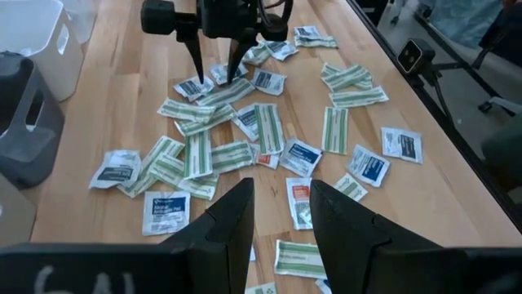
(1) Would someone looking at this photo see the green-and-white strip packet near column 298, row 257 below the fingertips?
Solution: yes
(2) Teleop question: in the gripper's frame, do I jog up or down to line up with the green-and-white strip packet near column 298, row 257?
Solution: down
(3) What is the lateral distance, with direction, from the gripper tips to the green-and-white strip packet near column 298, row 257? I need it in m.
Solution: right 0.026m
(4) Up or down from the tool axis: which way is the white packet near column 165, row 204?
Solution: down
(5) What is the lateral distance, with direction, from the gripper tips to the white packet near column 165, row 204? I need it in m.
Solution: left 0.120m
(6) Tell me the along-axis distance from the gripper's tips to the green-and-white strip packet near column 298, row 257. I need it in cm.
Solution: 12.2cm
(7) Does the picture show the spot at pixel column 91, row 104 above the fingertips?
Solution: yes
